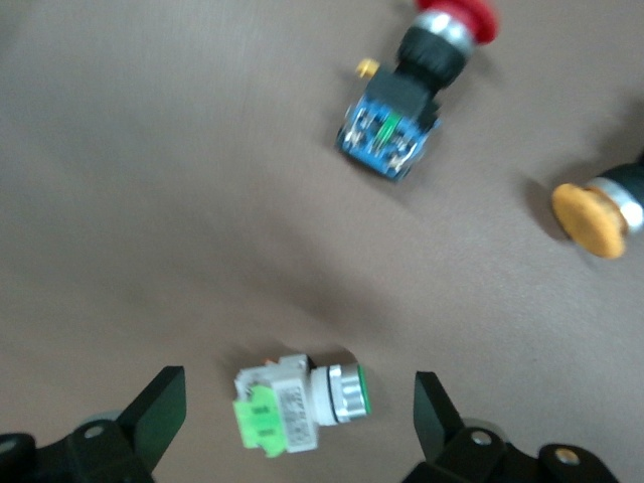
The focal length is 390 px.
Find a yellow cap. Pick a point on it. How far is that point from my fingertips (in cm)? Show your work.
Where the fingertips would meet: at (300, 393), depth ≈ 16.4 cm
Yellow cap: at (587, 213), depth ≈ 16.3 cm
Forward = object depth − fingertip depth = 16.3 − 16.4 = -0.1 cm
Right of the fingertips ≈ 12.1 cm
Down from the fingertips ≈ -7.6 cm
Straight-line distance = √(forward² + right² + down²) = √((-0.1)² + 12.1² + (-7.6)²) = 14.3 cm
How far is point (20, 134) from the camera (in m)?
0.20
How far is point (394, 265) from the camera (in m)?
0.20
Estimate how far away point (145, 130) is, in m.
0.20
